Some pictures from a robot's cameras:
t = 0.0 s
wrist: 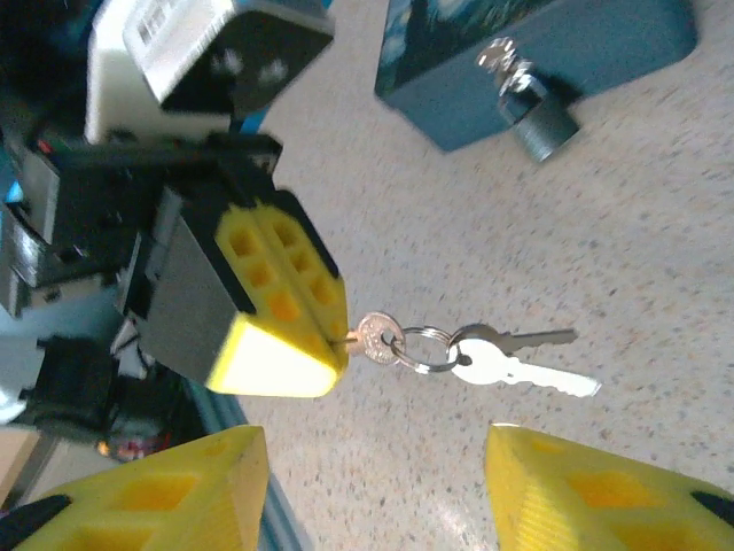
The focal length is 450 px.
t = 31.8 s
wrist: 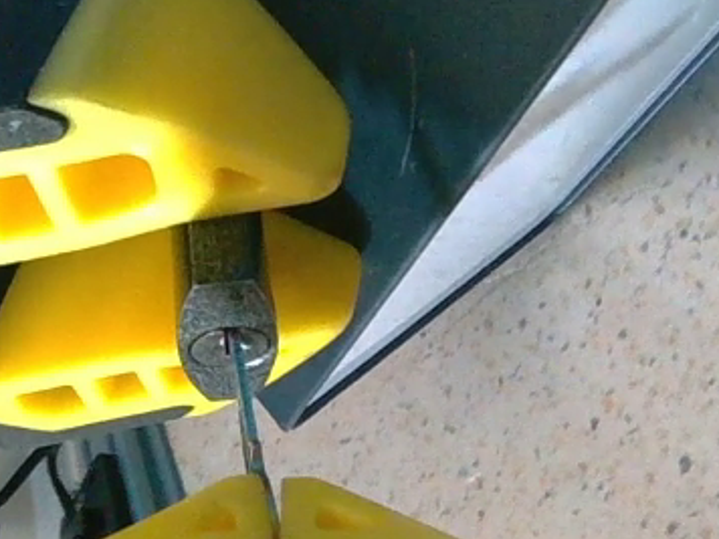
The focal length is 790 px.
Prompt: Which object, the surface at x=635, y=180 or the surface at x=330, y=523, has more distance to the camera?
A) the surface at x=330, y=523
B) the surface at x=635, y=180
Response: B) the surface at x=635, y=180

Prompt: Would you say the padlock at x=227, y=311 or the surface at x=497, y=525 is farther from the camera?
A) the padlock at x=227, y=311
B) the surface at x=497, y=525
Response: B) the surface at x=497, y=525

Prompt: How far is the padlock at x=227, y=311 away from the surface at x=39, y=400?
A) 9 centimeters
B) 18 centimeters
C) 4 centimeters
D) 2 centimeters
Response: C) 4 centimeters

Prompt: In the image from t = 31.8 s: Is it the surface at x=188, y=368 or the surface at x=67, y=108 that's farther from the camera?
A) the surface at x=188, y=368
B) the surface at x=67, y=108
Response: A) the surface at x=188, y=368

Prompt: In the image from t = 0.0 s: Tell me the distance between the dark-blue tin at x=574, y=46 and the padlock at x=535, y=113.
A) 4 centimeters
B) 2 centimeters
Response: A) 4 centimeters

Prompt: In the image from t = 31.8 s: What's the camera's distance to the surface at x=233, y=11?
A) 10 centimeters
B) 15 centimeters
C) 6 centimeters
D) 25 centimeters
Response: A) 10 centimeters

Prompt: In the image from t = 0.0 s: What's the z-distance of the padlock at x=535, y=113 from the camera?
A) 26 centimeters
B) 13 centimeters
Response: A) 26 centimeters

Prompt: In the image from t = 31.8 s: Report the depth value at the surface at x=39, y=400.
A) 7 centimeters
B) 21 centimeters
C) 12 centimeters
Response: C) 12 centimeters

